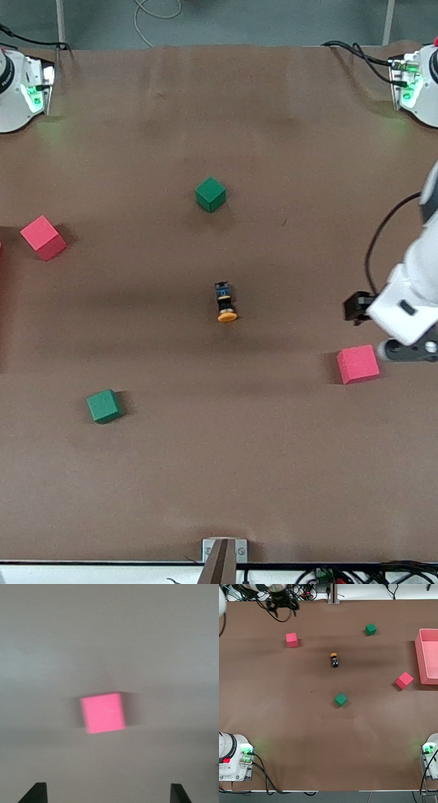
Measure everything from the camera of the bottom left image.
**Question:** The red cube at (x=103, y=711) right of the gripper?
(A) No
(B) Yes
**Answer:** (A) No

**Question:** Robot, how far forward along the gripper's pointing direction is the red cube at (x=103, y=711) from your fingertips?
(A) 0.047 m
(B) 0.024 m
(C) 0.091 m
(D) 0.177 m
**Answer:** (D) 0.177 m

